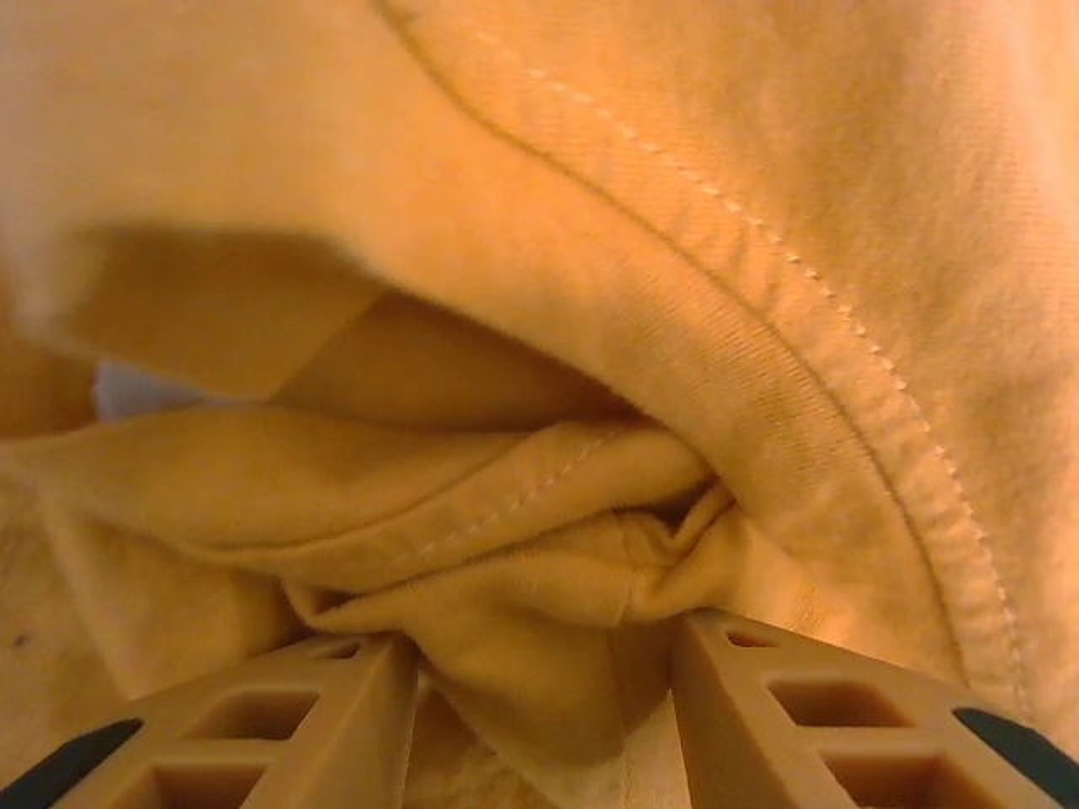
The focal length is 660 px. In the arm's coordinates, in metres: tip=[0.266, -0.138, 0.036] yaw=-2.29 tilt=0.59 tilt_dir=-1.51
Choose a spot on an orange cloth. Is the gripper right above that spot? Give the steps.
Orange cloth: at (557, 590)
Spot straight below the gripper: (538, 639)
Gap right in the picture ≈ -0.003 m
Gap up in the picture ≈ 0.012 m
Picture right, in the arm's axes = (cos(yaw), sin(yaw)) = (cos(-2.29), sin(-2.29)) = (-0.659, -0.752)
Picture up, in the arm's axes = (-sin(yaw), cos(yaw)) = (0.752, -0.659)
Move = gap right × picture right + gap up × picture up = -0.003 × (-0.659, -0.752) + 0.012 × (0.752, -0.659) = (0.011, -0.006) m
Goal = tip + move = (0.266, -0.138) + (0.011, -0.006) = (0.277, -0.144) m
Length of the move = √(0.011² + (-0.006)²) = 0.013 m
Lined up (within 0.02 m)? 0.013 < 0.02, so yes
